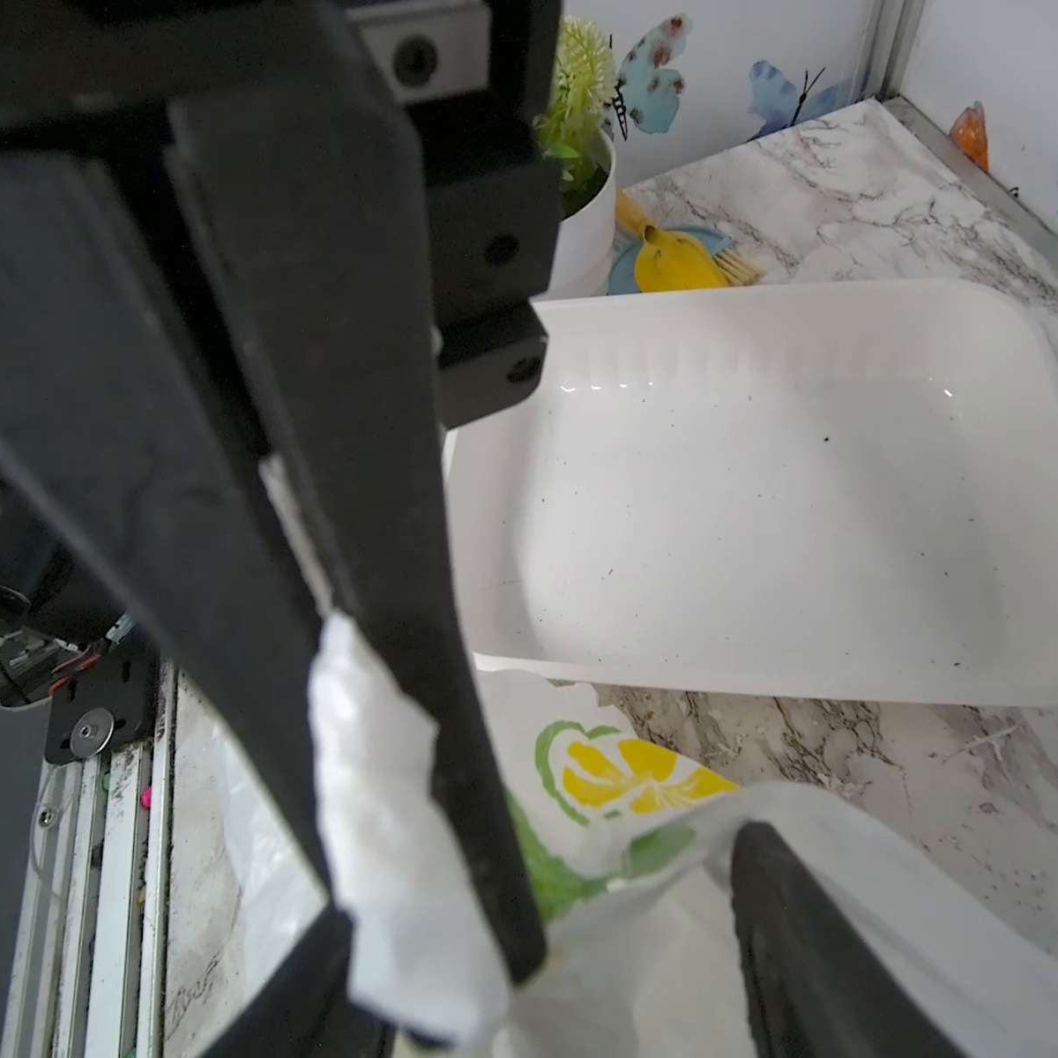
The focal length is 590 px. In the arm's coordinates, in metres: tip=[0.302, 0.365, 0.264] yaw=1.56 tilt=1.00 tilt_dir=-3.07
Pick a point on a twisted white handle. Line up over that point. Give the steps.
Twisted white handle: at (386, 825)
Spot straight below the gripper: (623, 886)
Error right in the picture ~ -0.011 m
Error up in the picture ~ 0.001 m
Picture right, in the arm's axes = (cos(yaw), sin(yaw)) = (cos(1.56), sin(1.56)) = (0.011, 1.000)
Picture up, in the arm's axes = (-sin(yaw), cos(yaw)) = (-1.000, 0.011)
Move = error right * picture right + error up * picture up = -0.011 * (0.011, 1.000) + 0.001 * (-1.000, 0.011) = (-0.001, -0.011) m
Target = tip + move = (0.302, 0.365) + (-0.001, -0.011) = (0.301, 0.354) m
Distance to move = sqrt((-0.001)**2 + (-0.011)**2) = 0.011 m
Lined up to begin with (within 0.02 m)? 0.011 < 0.02, so yes
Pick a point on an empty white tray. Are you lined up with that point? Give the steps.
Empty white tray: at (808, 512)
Spot straight below the gripper: (623, 886)
Error right in the picture ~ 0.129 m
Error up in the picture ~ 0.197 m
Picture right, in the arm's axes = (cos(yaw), sin(yaw)) = (cos(1.56), sin(1.56)) = (0.011, 1.000)
Picture up, in the arm's axes = (-sin(yaw), cos(yaw)) = (-1.000, 0.011)
Move = error right * picture right + error up * picture up = 0.129 * (0.011, 1.000) + 0.197 * (-1.000, 0.011) = (-0.196, 0.131) m
Target = tip + move = (0.302, 0.365) + (-0.196, 0.131) = (0.106, 0.496) m
Distance to move = sqrt((-0.196)**2 + 0.131**2) = 0.236 m
Lined up (within 0.02 m)? 0.236 >= 0.02, so no
